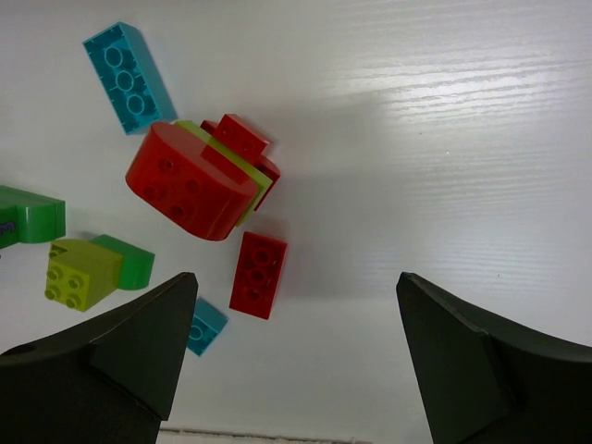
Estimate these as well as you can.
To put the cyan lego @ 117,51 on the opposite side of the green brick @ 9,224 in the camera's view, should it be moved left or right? left
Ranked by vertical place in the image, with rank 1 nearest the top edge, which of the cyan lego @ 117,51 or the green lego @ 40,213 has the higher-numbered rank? the green lego
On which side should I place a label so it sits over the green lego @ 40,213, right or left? left
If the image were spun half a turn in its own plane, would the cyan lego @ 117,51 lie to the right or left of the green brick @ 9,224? left
